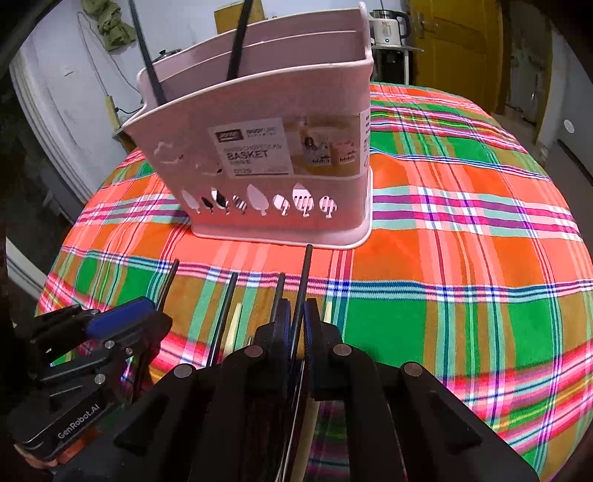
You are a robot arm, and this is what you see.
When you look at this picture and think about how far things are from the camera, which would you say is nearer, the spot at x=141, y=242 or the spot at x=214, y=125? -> spot at x=214, y=125
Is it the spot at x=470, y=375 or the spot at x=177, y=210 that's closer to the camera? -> spot at x=470, y=375
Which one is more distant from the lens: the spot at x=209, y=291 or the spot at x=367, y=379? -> spot at x=209, y=291
